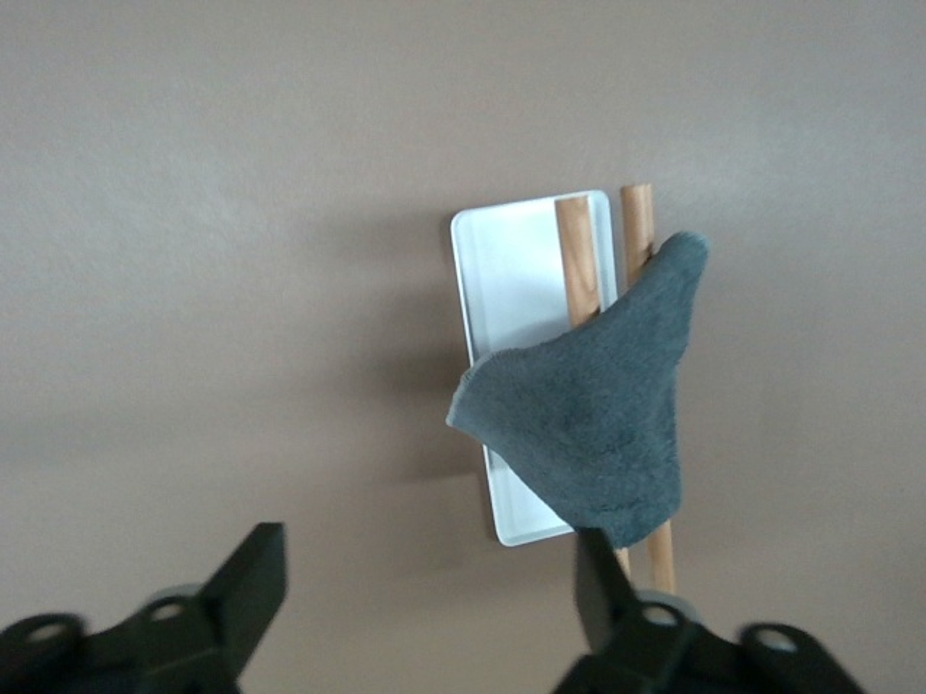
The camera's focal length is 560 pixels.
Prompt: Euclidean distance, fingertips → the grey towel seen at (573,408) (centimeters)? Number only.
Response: 11.9

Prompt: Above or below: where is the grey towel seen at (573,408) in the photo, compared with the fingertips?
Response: above

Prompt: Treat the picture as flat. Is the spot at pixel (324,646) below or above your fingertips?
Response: below

